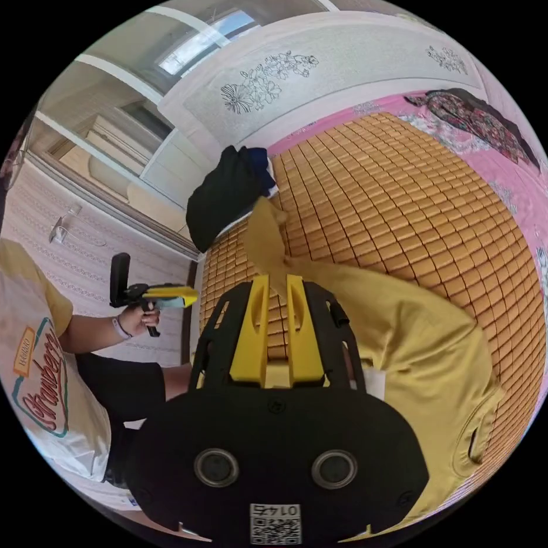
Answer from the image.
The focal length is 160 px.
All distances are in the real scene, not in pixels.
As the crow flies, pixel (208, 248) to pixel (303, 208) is 13.3 inches.
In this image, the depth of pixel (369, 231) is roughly 11.1 inches.
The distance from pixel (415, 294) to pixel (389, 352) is 4.0 inches.
